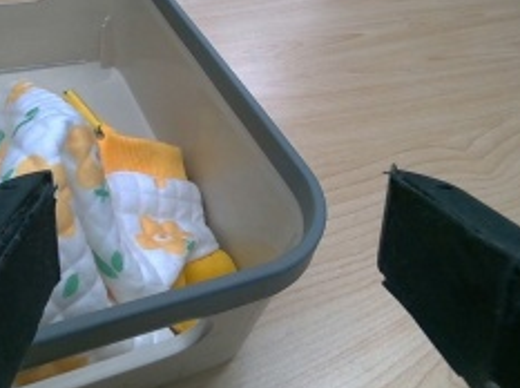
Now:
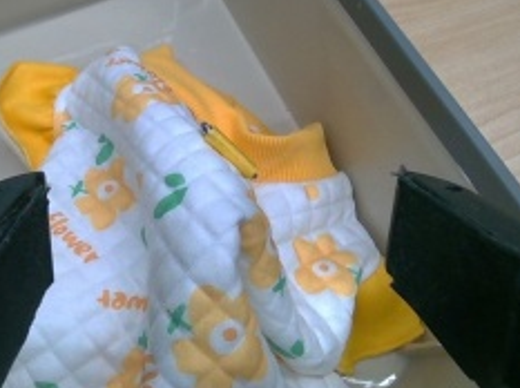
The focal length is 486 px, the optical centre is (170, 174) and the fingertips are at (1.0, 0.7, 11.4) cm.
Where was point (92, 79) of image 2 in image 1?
[0, 98]
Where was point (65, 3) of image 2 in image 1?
out of view
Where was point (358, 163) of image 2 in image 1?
[209, 182]
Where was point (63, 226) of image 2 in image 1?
out of view
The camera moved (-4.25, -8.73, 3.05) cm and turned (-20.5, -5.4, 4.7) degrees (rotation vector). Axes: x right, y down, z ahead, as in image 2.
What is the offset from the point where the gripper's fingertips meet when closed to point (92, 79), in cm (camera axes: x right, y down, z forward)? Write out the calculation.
In image 1: (0, 98)
Lens distortion: small
With the camera's turn undone = (0, 98) rotated by (20.5, 5.4, -4.7) degrees = (19, -79)
Shift in y = -79 - 79 = -158 px
Pixels from centre = -79 - 174 = -253 px
Depth = (focal length * move down - pixels from centre * move ahead) / shift = (486 * (-8.73) - (-253) * 3.05) / (-158) = (-4242.78 - (-771.65)) / (-158) = -3471.13 / (-158) = 22.0 cm
Right of the camera = (x - centre x) * depth / focal length = (92 - 170) * 22.0 / 486 = -3.5 cm
Down from the camera = (y - centre y) * depth / focal length = (79 - 174) * 22.0 / 486 = -4.3 cm
From the fingertips = (right, down, depth) - fingertips = (-3.5, -4.3, 22.0) - (1.0, 0.7, 11.4) = (-4.5, -5.0, 10.6) cm
Is that point where the fingertips would close? no
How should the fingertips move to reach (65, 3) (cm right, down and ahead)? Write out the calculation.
In image 1: out of view, so can't triangulate
Depth ~ 27.7 cm
Right of the camera = (x - centre x) * depth / focal length = (65 - 170) * 27.7 / 486 = -6.0 cm
Down from the camera = (y - centre y) * depth / focal length = (3 - 174) * 27.7 / 486 = -9.7 cm
From the fingertips = (right, down, depth) - fingertips = (-6.0, -9.7, 27.7) - (1.0, 0.7, 11.4) = (-7.0, -10.4, 16.3) cm
Is that point where the fingertips would close? no
